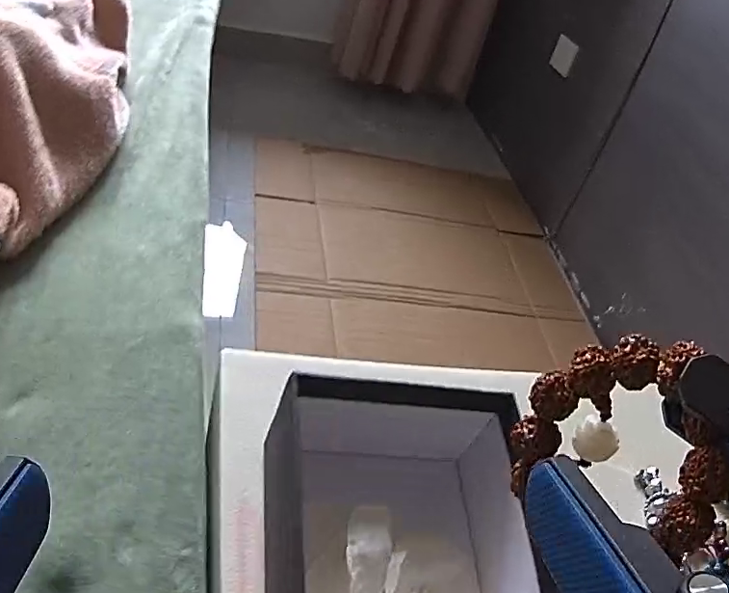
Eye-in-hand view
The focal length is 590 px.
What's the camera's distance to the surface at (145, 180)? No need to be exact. 40 cm
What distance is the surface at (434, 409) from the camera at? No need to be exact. 26 cm
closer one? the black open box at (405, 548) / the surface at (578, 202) The black open box at (405, 548)
